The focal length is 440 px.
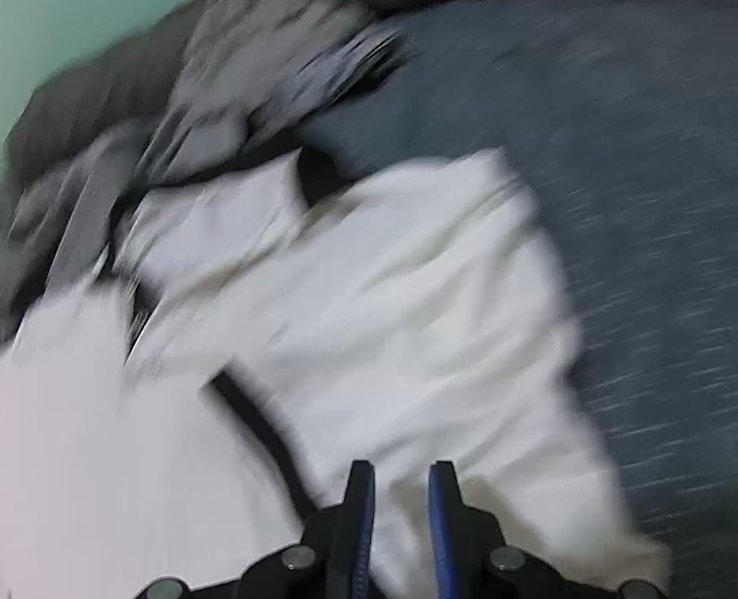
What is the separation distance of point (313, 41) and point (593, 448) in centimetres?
50.4

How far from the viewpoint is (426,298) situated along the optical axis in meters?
0.180

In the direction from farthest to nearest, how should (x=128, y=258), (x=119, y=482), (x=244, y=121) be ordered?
(x=244, y=121), (x=128, y=258), (x=119, y=482)

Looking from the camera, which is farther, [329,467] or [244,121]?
[244,121]

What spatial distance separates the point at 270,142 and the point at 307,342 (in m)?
0.210

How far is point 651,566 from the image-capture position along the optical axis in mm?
95

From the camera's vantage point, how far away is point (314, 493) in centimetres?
14.7

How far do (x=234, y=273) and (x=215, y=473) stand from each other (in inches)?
4.64

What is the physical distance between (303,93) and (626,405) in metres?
0.422

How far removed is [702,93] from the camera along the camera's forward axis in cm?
23.5

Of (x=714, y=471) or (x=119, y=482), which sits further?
(x=119, y=482)

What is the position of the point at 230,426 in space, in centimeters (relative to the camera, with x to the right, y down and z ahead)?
(-6.2, 5.5, 18.3)

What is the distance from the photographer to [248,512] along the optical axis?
0.153m

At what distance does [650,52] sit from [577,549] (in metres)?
0.415

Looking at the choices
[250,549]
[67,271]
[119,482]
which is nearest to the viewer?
[250,549]

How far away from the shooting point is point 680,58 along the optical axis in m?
0.276

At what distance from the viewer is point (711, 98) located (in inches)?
8.92

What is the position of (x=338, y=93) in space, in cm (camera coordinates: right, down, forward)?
(-3.4, -21.2, 41.4)

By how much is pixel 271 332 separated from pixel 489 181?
0.433ft

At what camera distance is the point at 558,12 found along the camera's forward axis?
16.79 inches

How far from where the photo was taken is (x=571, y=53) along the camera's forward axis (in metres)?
0.332

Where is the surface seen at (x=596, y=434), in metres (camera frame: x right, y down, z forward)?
(0.080, 0.046, 0.134)
